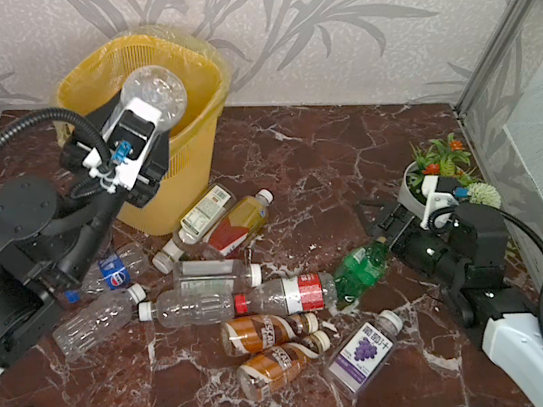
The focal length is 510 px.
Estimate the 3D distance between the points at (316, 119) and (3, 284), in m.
0.91
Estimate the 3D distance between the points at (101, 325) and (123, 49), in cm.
49.3
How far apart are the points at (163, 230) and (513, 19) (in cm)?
83.9
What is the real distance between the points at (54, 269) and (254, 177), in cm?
70.3
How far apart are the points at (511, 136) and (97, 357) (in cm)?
83.1
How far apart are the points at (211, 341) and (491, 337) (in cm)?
44.9
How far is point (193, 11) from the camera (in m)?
1.07
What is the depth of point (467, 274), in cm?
64.2
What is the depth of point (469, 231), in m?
0.64
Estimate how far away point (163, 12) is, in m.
1.07
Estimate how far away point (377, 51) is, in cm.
116.5
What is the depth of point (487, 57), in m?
1.13
